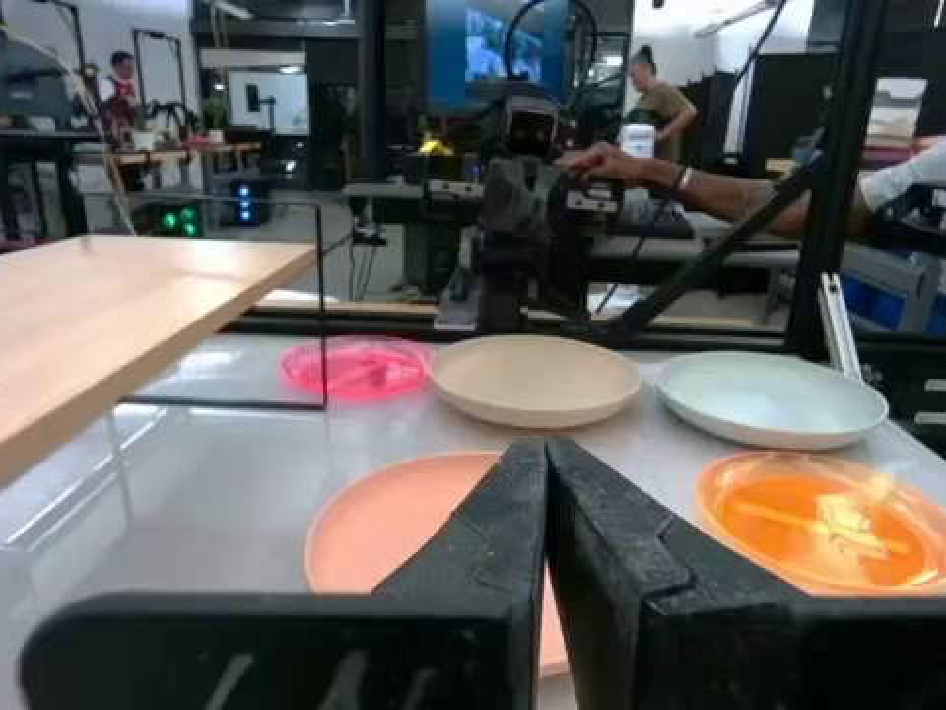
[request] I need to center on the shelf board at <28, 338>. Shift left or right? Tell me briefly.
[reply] left
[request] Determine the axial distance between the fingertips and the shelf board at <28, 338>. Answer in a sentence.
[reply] The shelf board at <28, 338> is 186 mm ahead.
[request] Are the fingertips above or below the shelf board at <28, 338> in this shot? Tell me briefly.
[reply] The fingertips appear below the shelf board at <28, 338> in the shot.
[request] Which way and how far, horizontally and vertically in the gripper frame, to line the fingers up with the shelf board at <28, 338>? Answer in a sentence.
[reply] You'd move 226 mm to the left and 36 mm down.
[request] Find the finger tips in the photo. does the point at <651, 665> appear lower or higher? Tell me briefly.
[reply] The point at <651, 665> is lower in the photo.
